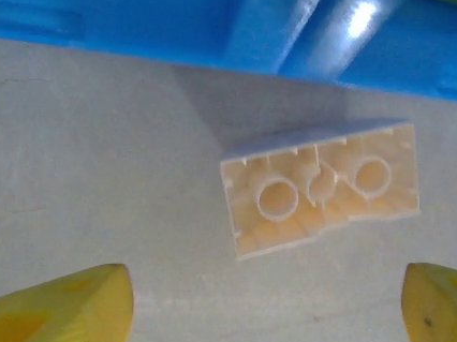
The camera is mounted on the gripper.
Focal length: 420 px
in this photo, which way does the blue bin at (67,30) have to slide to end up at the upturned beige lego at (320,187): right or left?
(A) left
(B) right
B
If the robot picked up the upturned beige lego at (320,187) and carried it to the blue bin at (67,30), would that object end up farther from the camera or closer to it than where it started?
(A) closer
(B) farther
A
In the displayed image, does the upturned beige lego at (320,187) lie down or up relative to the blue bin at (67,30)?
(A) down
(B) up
A
